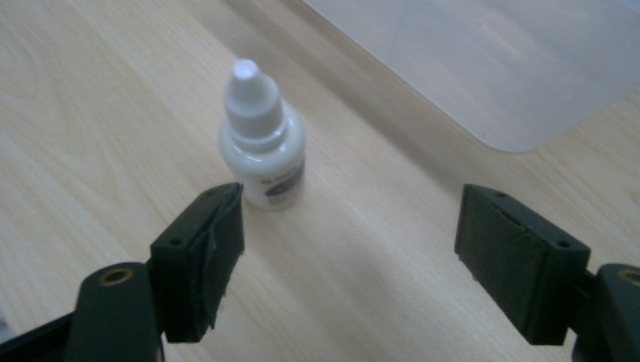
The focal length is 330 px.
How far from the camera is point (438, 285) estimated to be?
5.79 inches

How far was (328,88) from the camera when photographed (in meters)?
0.180

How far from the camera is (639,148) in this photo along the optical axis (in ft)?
0.584

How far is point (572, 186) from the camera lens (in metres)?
0.168

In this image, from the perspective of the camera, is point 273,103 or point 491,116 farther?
point 491,116

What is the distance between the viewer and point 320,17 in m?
0.197

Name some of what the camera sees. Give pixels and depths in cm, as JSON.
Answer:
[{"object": "bottle", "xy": [261, 148], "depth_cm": 10.4}]

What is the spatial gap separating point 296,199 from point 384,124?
0.205 ft

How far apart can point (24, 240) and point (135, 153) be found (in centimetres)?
5.9

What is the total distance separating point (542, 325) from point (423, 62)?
15.7cm

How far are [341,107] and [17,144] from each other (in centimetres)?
16.3

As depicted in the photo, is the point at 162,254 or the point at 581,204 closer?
the point at 162,254

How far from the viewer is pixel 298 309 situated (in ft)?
0.461

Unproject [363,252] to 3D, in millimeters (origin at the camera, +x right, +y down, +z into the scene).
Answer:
(20, 33, 150)

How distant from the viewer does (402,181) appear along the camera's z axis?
6.45 inches

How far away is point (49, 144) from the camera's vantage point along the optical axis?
0.162 metres

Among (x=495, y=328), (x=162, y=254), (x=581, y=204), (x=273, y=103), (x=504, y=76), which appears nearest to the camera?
(x=162, y=254)

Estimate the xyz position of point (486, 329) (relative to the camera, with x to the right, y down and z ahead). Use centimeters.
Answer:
(7.3, 6.5, 14.2)
